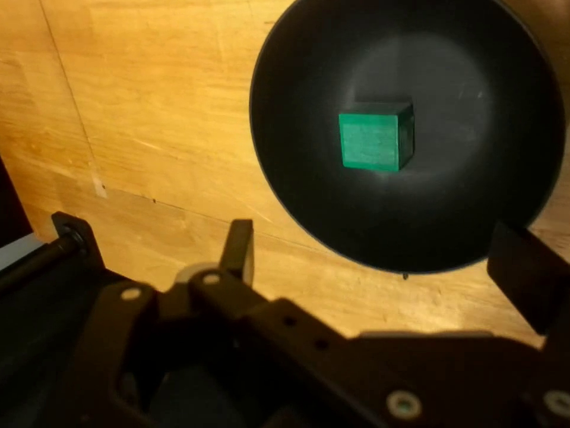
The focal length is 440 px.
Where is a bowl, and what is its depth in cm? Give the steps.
Position in the image: (465, 208)
Opposite edges: (252, 137), (564, 137)
Size in the image = 564 - 252 = 312 px
True size ≈ 18.2 cm
Distance = focal length × true size / size in the image = 440 × 18.2 / 312 = 25.7 cm
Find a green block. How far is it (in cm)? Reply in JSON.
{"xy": [371, 142], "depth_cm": 27.7}
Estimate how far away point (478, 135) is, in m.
0.274
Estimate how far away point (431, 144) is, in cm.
29.3
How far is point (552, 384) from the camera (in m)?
0.071
